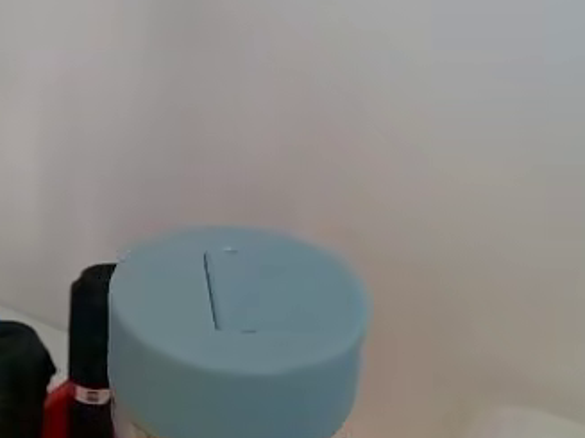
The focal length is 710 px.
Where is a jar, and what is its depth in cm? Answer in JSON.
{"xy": [240, 322], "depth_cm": 11.6}
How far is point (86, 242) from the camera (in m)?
0.611
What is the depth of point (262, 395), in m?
0.108
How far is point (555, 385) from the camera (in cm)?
45.4
